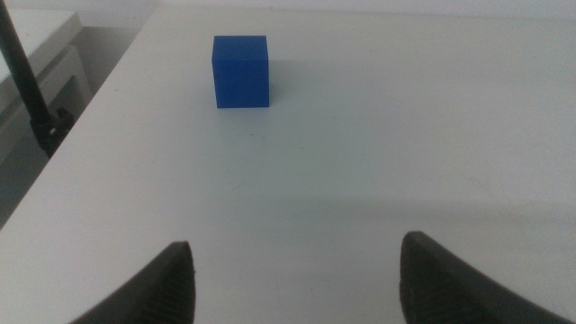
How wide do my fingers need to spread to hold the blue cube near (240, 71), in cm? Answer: 5.0cm
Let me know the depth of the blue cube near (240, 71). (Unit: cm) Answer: 36.9cm
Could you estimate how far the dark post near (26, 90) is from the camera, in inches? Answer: 17.0in
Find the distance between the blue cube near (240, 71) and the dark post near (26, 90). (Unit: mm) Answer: 243mm
